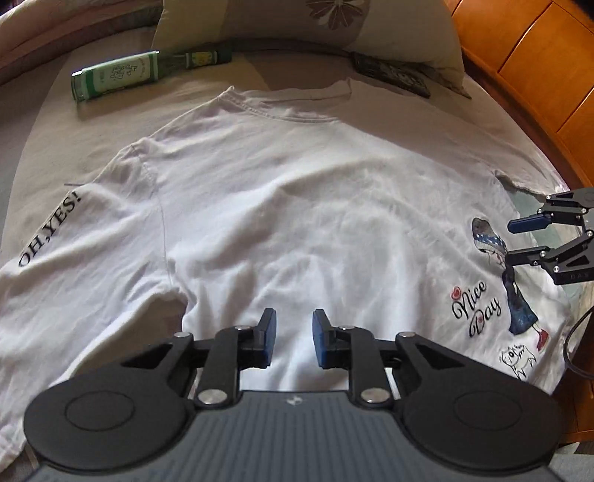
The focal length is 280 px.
Could you figure out which of the green bottle @ x=123, y=74 and pixel x=199, y=238 is farther away?
A. the green bottle @ x=123, y=74 B. pixel x=199, y=238
Answer:
A.
Find which of pixel x=496, y=209 and the white T-shirt @ x=278, y=222 lies farther from the camera.
A. pixel x=496, y=209 B. the white T-shirt @ x=278, y=222
Answer:
A.
What's the depth to pixel x=379, y=370?
A. 140mm B. 73mm C. 269mm
Answer:
B.
how far is it the white T-shirt @ x=278, y=222 to the green bottle @ x=123, y=74
A. 308mm B. 176mm
Answer:
A.
